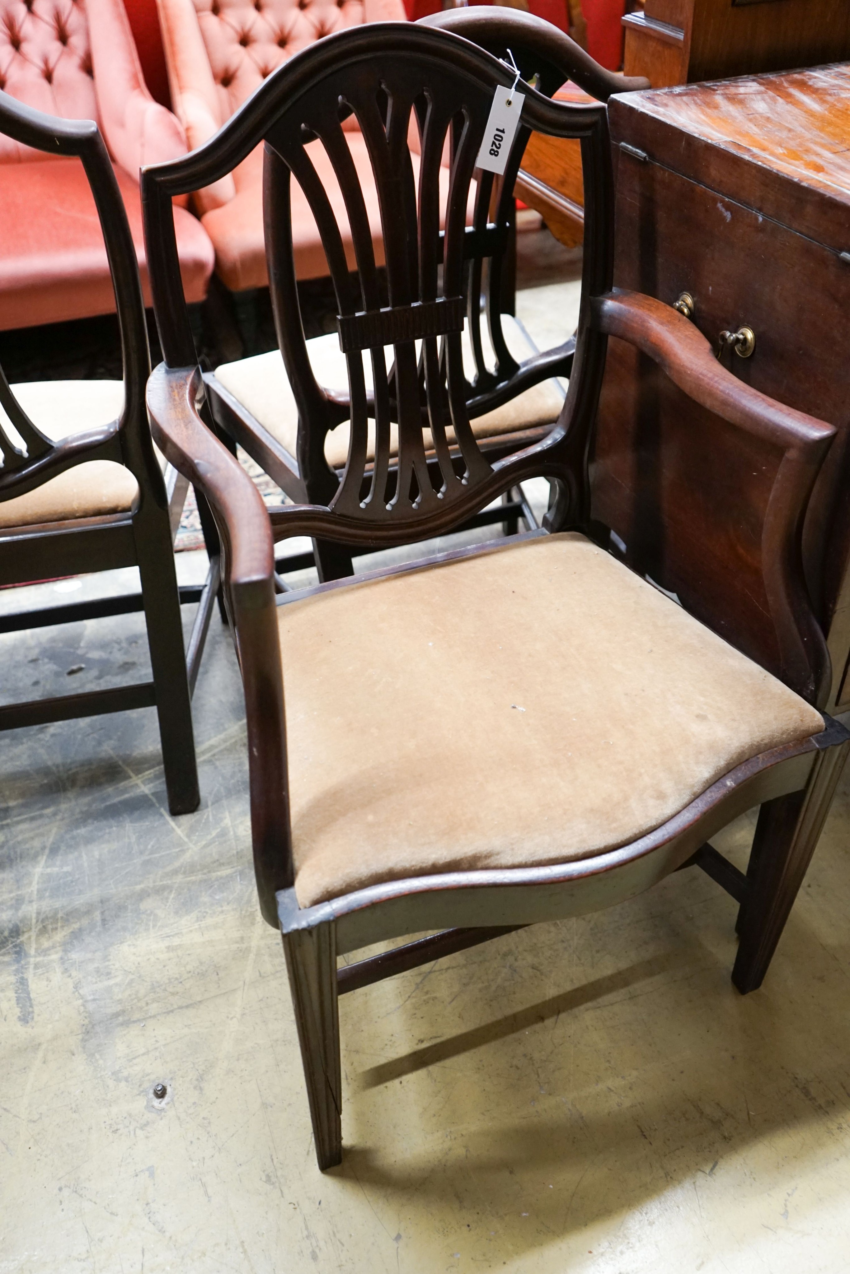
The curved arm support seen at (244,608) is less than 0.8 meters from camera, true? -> No
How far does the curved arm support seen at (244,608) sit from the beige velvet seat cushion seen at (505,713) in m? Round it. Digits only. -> 0.3
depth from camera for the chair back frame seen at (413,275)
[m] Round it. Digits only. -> 1.5
